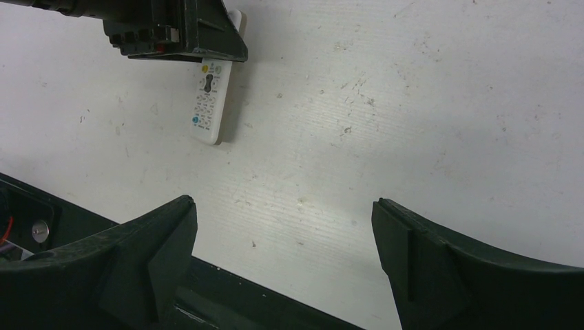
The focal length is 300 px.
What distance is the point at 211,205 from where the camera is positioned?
32.7 cm

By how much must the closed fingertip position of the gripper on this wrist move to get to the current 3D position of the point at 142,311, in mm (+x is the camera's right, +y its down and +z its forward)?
(-45, 29, -53)

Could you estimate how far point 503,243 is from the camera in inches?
9.78

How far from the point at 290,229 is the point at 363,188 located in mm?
83

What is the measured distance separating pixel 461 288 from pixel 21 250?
1.741 ft

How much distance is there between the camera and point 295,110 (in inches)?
11.85

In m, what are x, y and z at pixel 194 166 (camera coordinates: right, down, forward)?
(-0.106, 0.002, 0.333)

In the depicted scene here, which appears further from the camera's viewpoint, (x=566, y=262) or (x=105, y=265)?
(x=566, y=262)

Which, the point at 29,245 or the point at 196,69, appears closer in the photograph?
the point at 196,69

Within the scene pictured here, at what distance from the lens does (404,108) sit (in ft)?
0.892

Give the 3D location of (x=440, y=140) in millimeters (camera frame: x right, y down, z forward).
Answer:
(133, -21, 263)

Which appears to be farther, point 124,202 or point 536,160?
point 124,202

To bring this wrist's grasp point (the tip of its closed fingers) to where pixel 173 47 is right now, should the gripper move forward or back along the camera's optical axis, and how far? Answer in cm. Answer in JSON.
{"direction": "forward", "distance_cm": 7.2}

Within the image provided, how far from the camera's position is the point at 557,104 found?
239mm

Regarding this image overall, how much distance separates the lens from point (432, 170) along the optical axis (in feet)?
0.868

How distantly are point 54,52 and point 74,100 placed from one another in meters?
0.076

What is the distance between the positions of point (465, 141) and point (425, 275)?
204 millimetres

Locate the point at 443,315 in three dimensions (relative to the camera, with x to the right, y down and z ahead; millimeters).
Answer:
(43, 42, 83)

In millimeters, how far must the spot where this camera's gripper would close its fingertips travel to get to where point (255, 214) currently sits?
169

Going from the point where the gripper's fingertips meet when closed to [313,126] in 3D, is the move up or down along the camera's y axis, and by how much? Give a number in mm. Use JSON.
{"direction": "up", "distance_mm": 56}

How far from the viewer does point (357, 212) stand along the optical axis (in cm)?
28.3

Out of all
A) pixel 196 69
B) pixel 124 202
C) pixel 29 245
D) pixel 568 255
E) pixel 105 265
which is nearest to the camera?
pixel 105 265

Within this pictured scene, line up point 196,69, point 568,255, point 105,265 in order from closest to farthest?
point 105,265
point 568,255
point 196,69

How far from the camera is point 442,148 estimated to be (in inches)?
10.33

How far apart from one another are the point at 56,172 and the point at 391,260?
1.464ft

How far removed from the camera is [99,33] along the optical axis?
0.375m

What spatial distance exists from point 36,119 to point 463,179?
0.526 m
